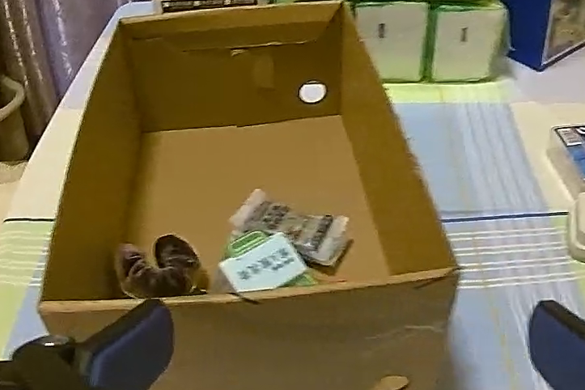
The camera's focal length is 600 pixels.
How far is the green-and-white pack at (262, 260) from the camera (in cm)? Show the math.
Real size: about 4.1 cm
Edge pixels: (220, 265), (298, 256)
Size in the image = sqrt((298 - 220)^2 + (265 - 256)^2) = 79 px
Distance = focal length * real size / size in the image = 600 * 4.1 / 79 = 31.1 cm
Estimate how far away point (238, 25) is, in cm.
53.2
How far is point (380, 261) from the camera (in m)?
0.461
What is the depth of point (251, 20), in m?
0.531
